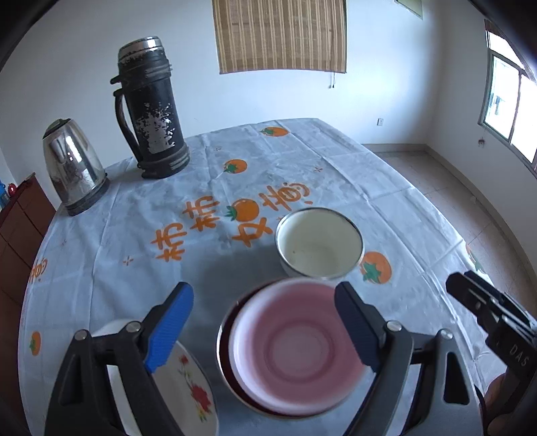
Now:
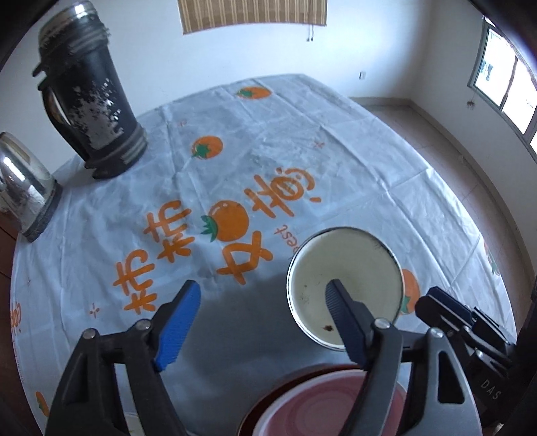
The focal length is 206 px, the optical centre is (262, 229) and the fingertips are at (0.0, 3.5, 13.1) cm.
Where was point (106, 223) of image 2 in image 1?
[152, 205]
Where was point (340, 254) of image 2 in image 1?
[319, 228]
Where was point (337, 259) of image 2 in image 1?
[317, 233]
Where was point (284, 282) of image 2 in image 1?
[276, 244]
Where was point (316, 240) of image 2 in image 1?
[299, 215]
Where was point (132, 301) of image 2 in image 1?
[164, 253]
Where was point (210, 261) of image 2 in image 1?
[228, 231]
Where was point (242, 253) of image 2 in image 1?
[251, 228]
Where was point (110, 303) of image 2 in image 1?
[145, 254]
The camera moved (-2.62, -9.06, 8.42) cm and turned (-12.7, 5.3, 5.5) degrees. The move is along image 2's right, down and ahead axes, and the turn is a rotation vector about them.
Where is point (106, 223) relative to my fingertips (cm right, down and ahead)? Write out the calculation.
In image 1: (152, 205)
Lens distortion: noticeable, but triangulation still works here
With the camera's turn undone = (152, 205) rotated by (12.7, -5.3, -5.5) degrees = (116, 167)
Shift in y = 167 - 223 = -56 px
Pixels from centre = 167 - 229 = -62 px
Depth = (focal length * move down - pixels from centre * move ahead) / shift = (206 * (-9.06) - (-62) * 8.42) / (-56) = (-1866.36 - (-522.04)) / (-56) = -1344.32 / (-56) = 24.0 cm
Right of the camera ~ -23.0 cm
Down from the camera ~ -0.9 cm
Offset = (right, down, depth) - fingertips = (-23.0, -0.9, 24.0) - (0.0, 3.5, 13.1) = (-23.0, -4.4, 10.9) cm
Between the fingers? no
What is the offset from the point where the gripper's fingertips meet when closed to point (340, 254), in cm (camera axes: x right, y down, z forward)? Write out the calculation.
In image 1: (319, 228)
Lens distortion: small
With the camera's turn undone = (319, 228) rotated by (12.7, -5.3, -5.5) degrees = (298, 177)
Shift in y = 177 - 254 = -77 px
Pixels from centre = 177 - 229 = -52 px
Depth = (focal length * move down - pixels from centre * move ahead) / shift = (206 * (-9.06) - (-52) * 8.42) / (-77) = (-1866.36 - (-437.84)) / (-77) = -1428.52 / (-77) = 18.6 cm
Right of the camera ~ 7.5 cm
Down from the camera ~ 2.4 cm
Offset = (right, down, depth) - fingertips = (7.5, 2.4, 18.6) - (0.0, 3.5, 13.1) = (7.5, -1.1, 5.5) cm
Between the fingers? no
